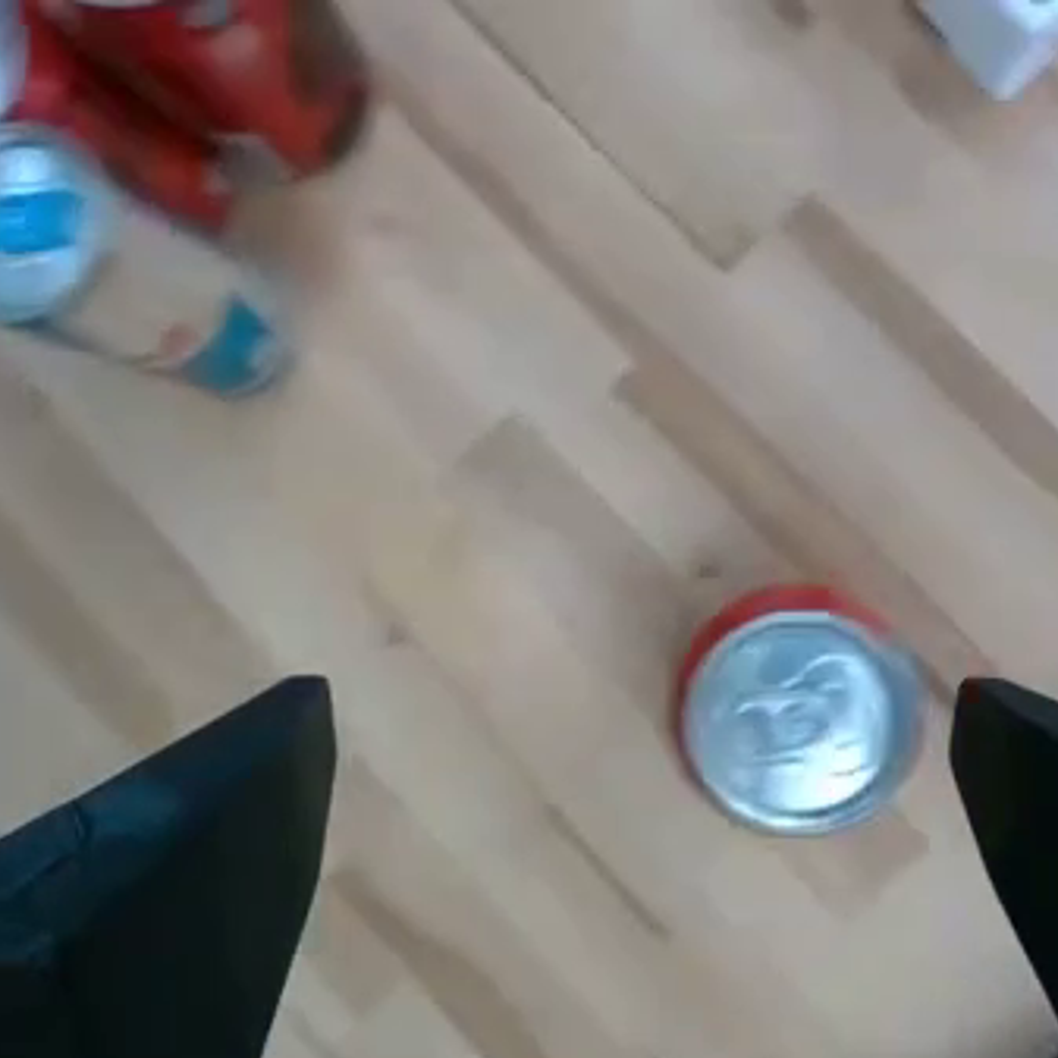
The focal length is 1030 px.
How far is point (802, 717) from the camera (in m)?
0.246
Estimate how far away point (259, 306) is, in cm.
35.0
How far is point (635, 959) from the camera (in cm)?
37.5
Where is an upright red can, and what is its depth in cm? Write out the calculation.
Position in the image: (805, 714)
Edges: (670, 707), (921, 707)
Apparent size = 921 - 670 = 251 px
Physical size ≈ 6.0 cm
Depth = focal length × physical size / apparent size = 1030 × 6.0 / 251 = 24.6 cm
